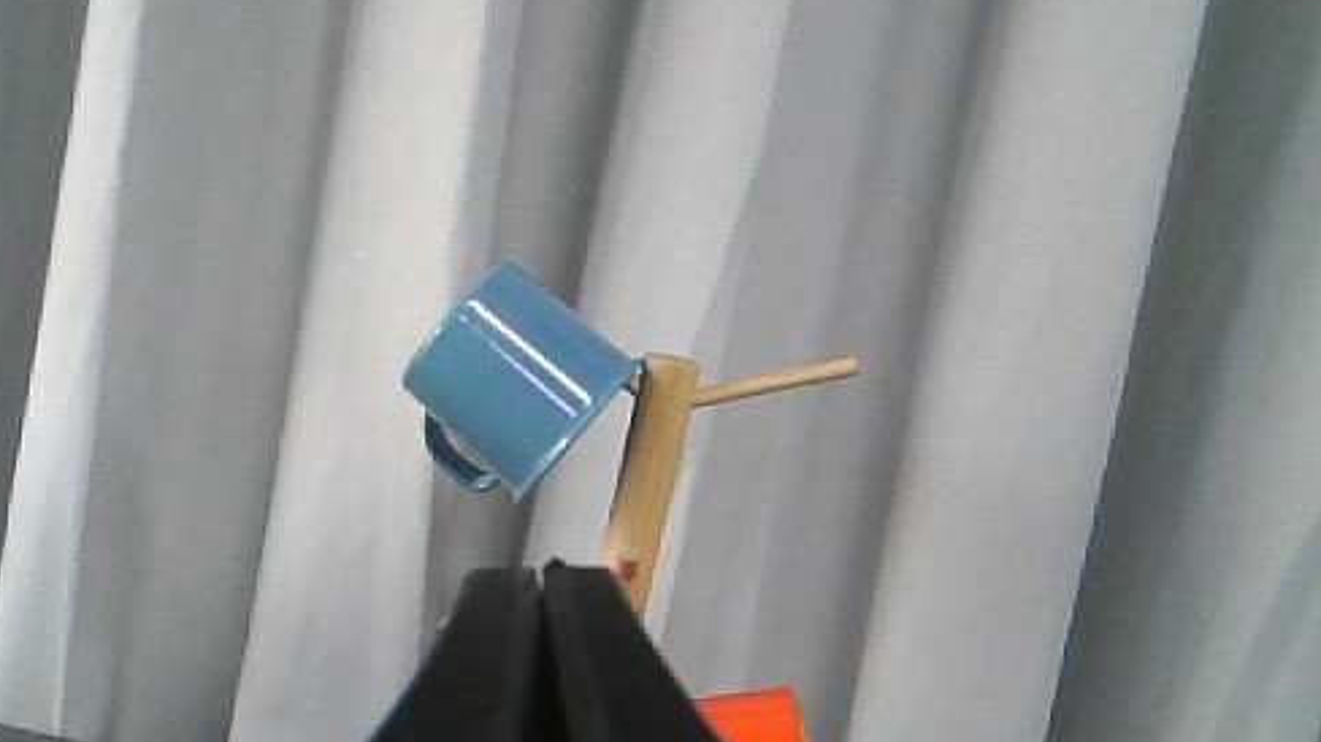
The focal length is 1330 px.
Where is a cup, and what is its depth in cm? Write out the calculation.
Pixel: (510, 375)
Edge pixels: (439, 322), (571, 442)
Size in pixels = sqrt((571 - 439)^2 + (442 - 322)^2) = 178 px
Real size: about 6.8 cm
Distance = focal length * real size / size in pixels = 1330 * 6.8 / 178 = 50.8 cm
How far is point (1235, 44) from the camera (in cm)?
61.3
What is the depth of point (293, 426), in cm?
68.6
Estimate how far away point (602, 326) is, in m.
0.651
